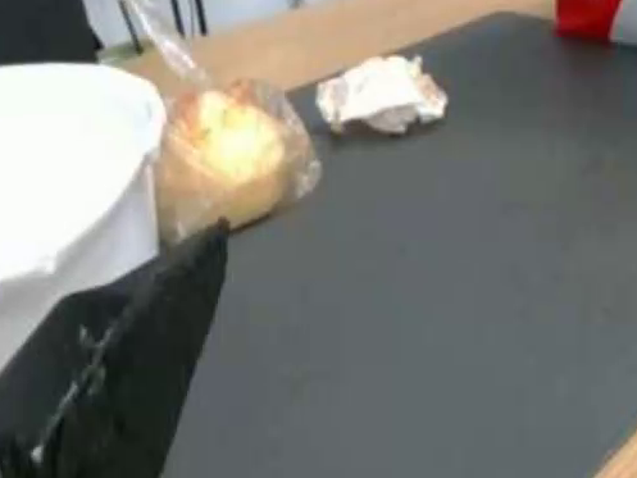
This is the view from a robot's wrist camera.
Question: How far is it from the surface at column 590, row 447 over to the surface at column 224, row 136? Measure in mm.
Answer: around 244 millimeters

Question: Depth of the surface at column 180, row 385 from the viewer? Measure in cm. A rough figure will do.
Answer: around 11 centimeters

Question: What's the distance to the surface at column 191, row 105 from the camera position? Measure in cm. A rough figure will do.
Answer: around 39 centimeters

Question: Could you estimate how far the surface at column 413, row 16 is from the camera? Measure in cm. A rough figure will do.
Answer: around 72 centimeters

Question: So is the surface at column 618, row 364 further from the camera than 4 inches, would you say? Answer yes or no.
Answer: yes

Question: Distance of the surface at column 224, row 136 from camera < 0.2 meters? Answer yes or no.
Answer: no

